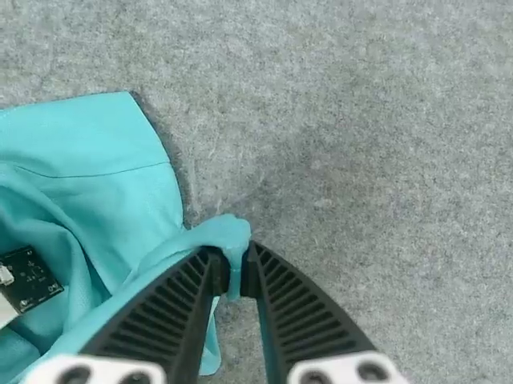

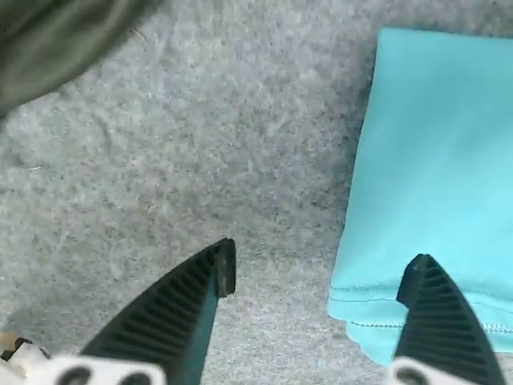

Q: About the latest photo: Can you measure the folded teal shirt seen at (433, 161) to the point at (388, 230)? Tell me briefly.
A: Around 4.0 centimetres.
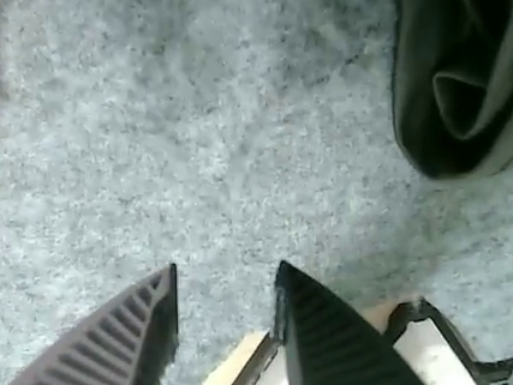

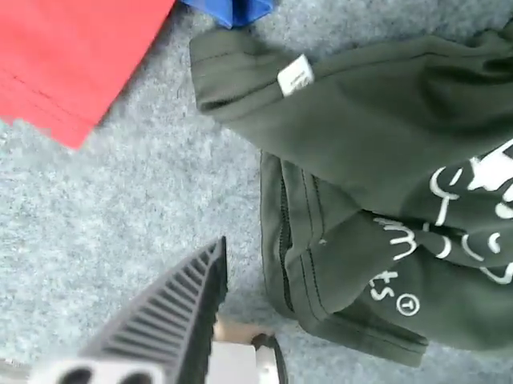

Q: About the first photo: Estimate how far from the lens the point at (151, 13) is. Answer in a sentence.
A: The depth is 28.1 centimetres.
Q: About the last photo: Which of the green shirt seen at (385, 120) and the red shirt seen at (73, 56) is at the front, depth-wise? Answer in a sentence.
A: The red shirt is closer.
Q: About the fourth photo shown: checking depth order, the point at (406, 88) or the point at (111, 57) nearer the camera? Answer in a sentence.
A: The closer one is the point at (111, 57).
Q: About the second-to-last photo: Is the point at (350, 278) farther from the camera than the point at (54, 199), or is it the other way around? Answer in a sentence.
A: I think the point at (350, 278).
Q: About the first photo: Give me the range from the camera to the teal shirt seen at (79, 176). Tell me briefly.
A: About 24.8 centimetres from the camera.
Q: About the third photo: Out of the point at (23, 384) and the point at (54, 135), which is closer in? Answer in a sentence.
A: The point at (23, 384) is the nearer one.
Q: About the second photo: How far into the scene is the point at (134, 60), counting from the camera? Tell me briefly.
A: Around 17.3 centimetres.
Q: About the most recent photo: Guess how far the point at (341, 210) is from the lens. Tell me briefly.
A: Close to 18.8 centimetres.
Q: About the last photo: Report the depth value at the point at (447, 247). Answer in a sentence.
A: I'd estimate 19.1 centimetres.
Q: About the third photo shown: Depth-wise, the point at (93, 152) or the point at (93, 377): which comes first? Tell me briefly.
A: Closer: the point at (93, 377)
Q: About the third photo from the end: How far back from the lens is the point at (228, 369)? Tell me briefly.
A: Depth: 25.8 centimetres.
